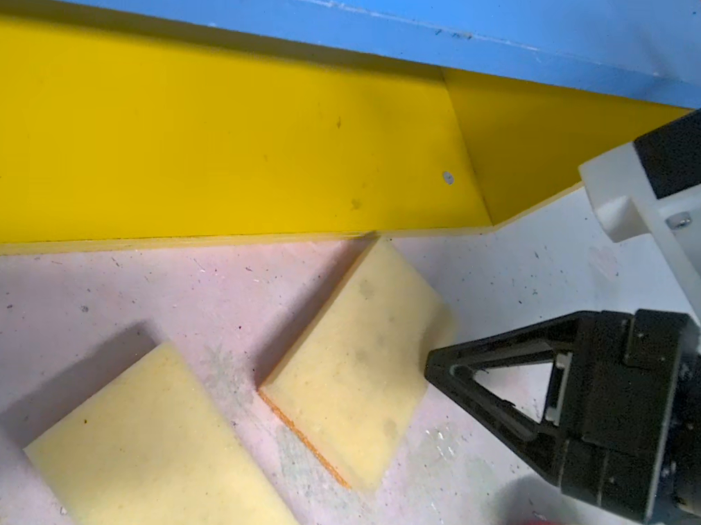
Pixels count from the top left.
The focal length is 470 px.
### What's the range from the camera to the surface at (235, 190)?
About 24.5 centimeters.

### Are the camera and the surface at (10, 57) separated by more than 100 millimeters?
Yes.

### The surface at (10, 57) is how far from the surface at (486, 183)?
Best guess: 30.9 centimeters.

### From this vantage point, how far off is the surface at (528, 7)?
About 18.3 centimeters.

